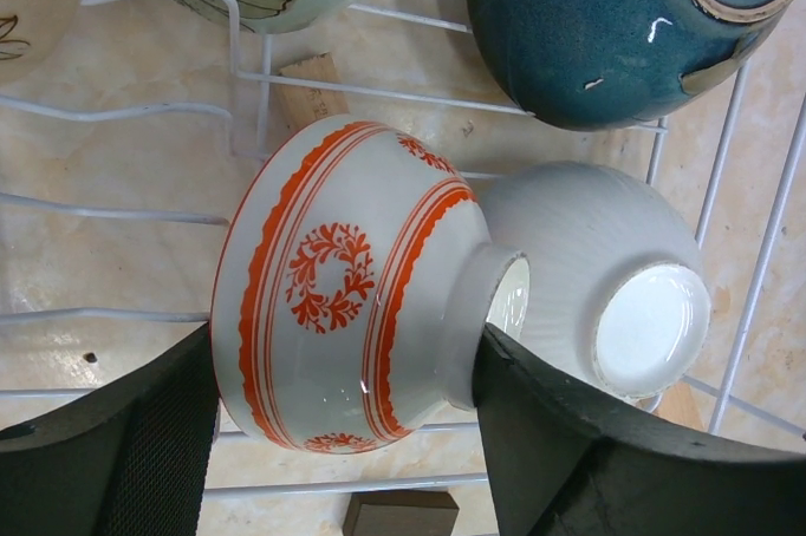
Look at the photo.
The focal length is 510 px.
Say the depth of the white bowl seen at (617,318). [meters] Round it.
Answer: about 0.18 m
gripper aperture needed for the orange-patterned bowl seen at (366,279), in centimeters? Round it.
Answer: about 7 cm
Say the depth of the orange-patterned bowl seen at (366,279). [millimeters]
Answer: about 118 mm
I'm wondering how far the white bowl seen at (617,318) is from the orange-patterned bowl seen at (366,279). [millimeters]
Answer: about 109 mm
